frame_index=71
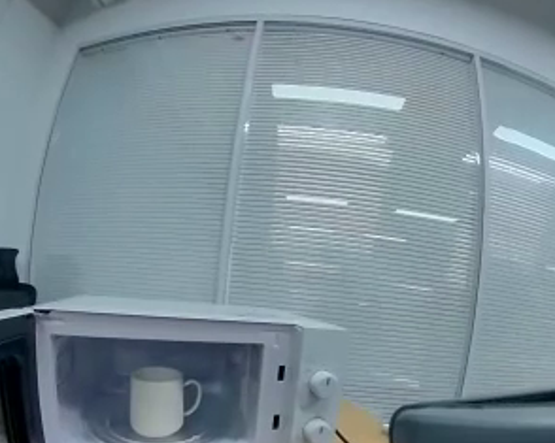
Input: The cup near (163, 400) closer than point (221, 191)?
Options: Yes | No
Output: Yes
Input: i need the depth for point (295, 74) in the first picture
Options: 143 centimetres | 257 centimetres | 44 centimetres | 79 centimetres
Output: 143 centimetres
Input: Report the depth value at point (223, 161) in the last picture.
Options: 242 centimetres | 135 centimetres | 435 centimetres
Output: 135 centimetres
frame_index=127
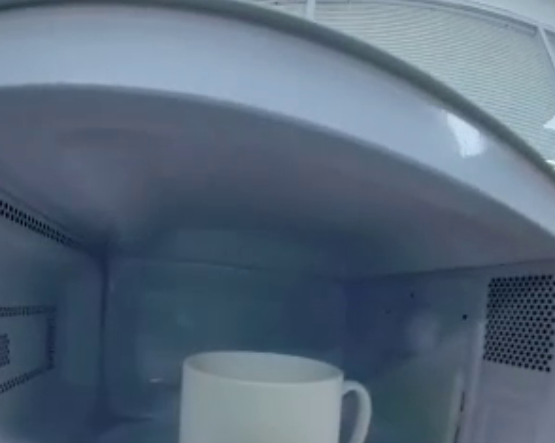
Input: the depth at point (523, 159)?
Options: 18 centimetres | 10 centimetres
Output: 10 centimetres
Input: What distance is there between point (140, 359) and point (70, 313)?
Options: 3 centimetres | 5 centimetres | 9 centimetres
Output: 9 centimetres
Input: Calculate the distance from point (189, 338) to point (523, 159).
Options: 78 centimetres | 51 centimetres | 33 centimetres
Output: 33 centimetres
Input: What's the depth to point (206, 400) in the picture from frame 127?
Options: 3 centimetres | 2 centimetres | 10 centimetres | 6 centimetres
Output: 10 centimetres
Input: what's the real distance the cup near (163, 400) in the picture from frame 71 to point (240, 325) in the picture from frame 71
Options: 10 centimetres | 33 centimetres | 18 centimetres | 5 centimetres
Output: 18 centimetres
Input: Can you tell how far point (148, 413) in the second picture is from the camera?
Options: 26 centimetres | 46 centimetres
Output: 26 centimetres
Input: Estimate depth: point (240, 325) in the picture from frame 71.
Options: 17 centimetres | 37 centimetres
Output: 37 centimetres
